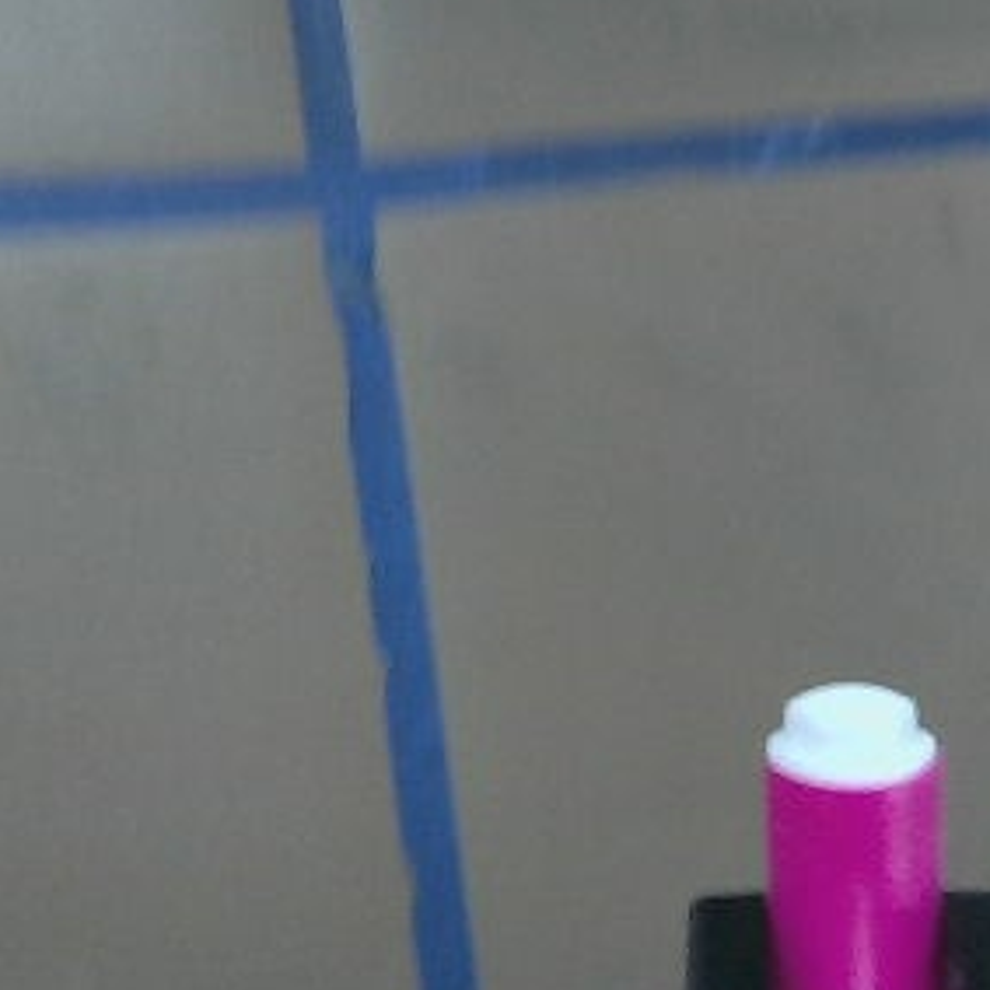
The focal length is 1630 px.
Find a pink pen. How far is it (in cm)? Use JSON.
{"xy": [851, 757], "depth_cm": 14.3}
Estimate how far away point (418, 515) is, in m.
0.293
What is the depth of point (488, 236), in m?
0.306
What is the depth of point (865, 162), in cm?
33.0
